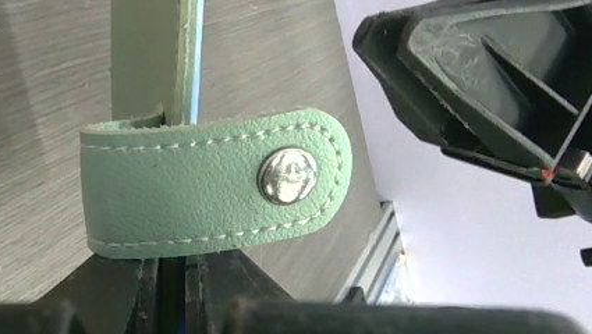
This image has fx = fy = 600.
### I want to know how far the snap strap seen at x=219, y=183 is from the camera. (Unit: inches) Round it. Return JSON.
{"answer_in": 4}

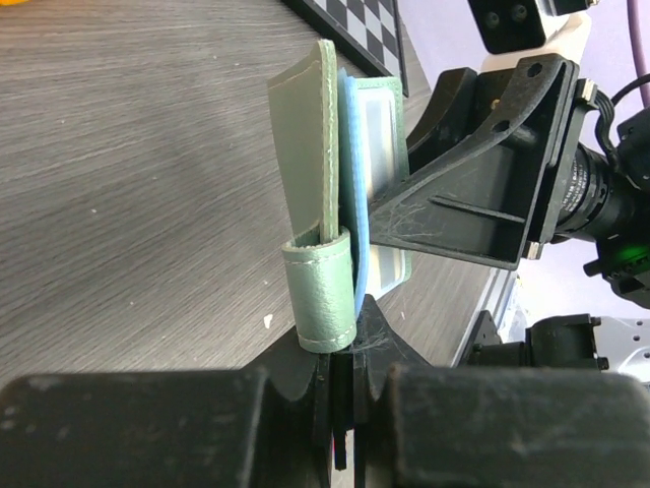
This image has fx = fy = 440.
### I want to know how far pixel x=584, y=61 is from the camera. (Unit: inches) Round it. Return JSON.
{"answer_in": 23}

